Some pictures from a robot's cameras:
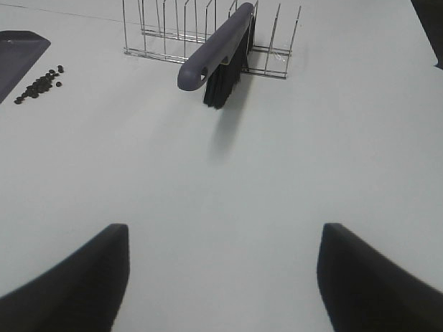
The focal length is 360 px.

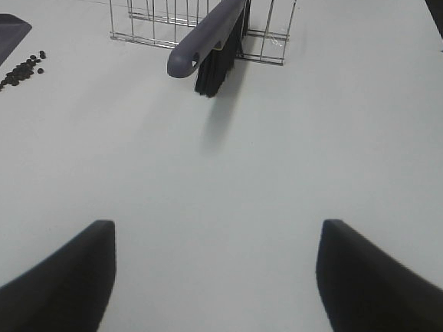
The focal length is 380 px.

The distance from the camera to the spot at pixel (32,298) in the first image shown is 74 millimetres.
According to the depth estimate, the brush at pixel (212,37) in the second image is 449 millimetres from the camera.
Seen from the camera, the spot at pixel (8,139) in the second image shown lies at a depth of 483 millimetres.
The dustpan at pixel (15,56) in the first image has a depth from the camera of 628 millimetres.
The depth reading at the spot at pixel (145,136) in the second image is 502 millimetres.
